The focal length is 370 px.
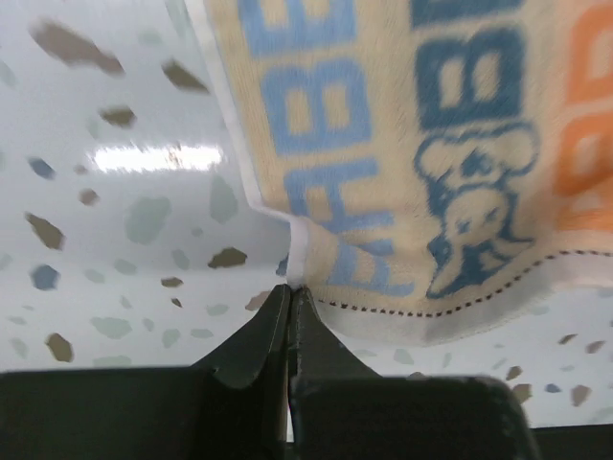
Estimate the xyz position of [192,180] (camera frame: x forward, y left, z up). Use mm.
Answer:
(161, 52, 23)

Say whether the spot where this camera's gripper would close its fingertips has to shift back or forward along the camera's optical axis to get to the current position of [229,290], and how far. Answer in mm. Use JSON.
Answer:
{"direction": "forward", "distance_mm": 40}

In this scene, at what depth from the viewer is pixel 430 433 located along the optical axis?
0.030m

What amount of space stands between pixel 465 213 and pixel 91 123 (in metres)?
0.163

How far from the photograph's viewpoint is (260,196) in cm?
16.5

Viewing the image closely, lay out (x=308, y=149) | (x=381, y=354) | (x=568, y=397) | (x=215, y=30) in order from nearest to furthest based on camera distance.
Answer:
(x=215, y=30), (x=308, y=149), (x=381, y=354), (x=568, y=397)

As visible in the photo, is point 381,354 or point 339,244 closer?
point 339,244

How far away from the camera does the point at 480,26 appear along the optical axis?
13.8 centimetres

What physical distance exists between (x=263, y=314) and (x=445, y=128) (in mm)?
106

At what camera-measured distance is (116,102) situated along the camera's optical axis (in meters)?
0.145

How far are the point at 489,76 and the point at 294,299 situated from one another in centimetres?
11.5

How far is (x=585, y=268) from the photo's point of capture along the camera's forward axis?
15.2 centimetres

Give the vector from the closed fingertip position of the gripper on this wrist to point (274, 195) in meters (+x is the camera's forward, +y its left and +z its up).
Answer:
(0.016, 0.009, 0.041)

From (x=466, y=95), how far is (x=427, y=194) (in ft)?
0.140

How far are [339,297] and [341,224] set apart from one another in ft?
0.106

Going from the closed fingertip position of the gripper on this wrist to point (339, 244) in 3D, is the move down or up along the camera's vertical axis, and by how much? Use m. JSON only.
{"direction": "up", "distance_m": 0.019}

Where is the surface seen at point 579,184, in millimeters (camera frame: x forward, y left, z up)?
(165, -120, 22)

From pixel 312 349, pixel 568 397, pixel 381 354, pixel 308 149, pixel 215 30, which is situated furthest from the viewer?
pixel 568 397

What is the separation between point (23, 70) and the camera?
0.138 metres

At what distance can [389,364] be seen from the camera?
21.7 cm

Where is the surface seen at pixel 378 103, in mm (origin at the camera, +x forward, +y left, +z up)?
(148, -26, 52)

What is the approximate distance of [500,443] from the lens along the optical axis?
0.097ft

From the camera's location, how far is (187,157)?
0.513 feet

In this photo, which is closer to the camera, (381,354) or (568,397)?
(381,354)

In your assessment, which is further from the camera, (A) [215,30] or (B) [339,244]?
(B) [339,244]

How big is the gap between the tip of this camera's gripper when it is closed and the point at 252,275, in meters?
0.042
